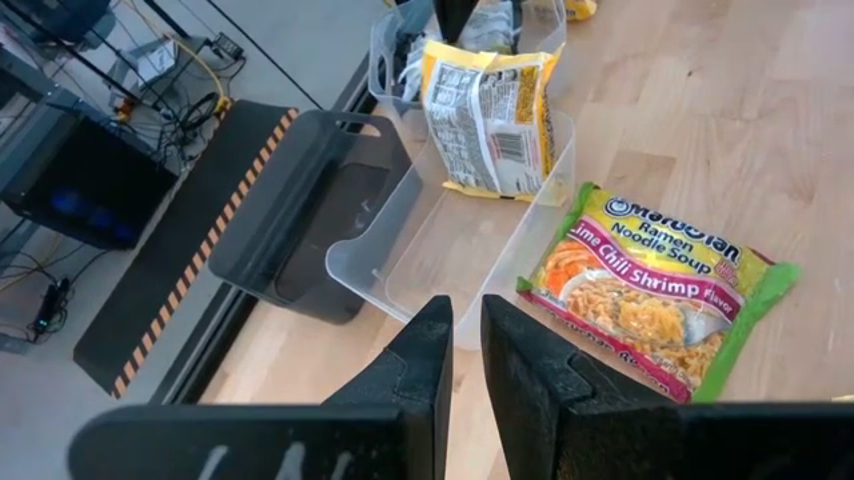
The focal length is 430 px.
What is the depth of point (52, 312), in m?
2.139
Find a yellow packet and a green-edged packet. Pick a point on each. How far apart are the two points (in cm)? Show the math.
Yellow packet: pixel (487, 114), depth ≈ 32.0 cm
Green-edged packet: pixel (655, 288), depth ≈ 28.6 cm
Gap in the image plane ≈ 16.5 cm
Depth gap = 32.0 - 28.6 = 3.4 cm
Distance = √(gap in the image plane² + depth gap²) = √(16.5² + 3.4²) = 16.8 cm
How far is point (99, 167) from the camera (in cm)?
190.6
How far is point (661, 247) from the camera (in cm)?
29.6
